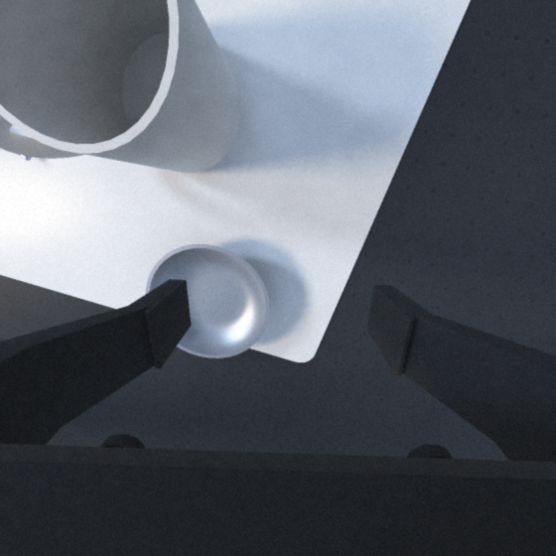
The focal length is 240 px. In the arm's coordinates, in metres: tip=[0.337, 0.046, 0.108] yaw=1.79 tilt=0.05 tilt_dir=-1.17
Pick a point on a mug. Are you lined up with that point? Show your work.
Mug: at (113, 82)
Where the gripper would land: (285, 257)
Error right in the image ≈ -0.109 m
Error up in the image ≈ 0.109 m
Image right, in the arm's axes = (cos(yaw), sin(yaw)) = (cos(1.79), sin(1.79)) = (-0.217, 0.976)
Image up, in the arm's axes = (-sin(yaw), cos(yaw)) = (-0.976, -0.217)
Move = error right × image right + error up × image up = -0.109 × (-0.217, 0.976) + 0.109 × (-0.976, -0.217) = (-0.083, -0.130) m
Goal = tip + move = (0.337, 0.046) + (-0.083, -0.130) = (0.254, -0.084) m
Distance to move = √((-0.083)² + (-0.130)²) = 0.154 m
Lined up (within 0.02 m)? 0.154 ≥ 0.02, so no
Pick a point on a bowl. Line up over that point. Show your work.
Bowl: at (216, 299)
Where the gripper would land: (285, 257)
Error right in the image ≈ -0.056 m
Error up in the image ≈ -0.038 m
Image right, in the arm's axes = (cos(yaw), sin(yaw)) = (cos(1.79), sin(1.79)) = (-0.217, 0.976)
Image up, in the arm's axes = (-sin(yaw), cos(yaw)) = (-0.976, -0.217)
Move = error right × image right + error up × image up = -0.056 × (-0.217, 0.976) + (-0.038) × (-0.976, -0.217) = (0.049, -0.046) m
Goal = tip + move = (0.337, 0.046) + (0.049, -0.046) = (0.386, 0.000) m
Distance to move = √(0.049² + (-0.046)²) = 0.067 m
Already lined up (within 0.02 m)? 0.067 ≥ 0.02, so no
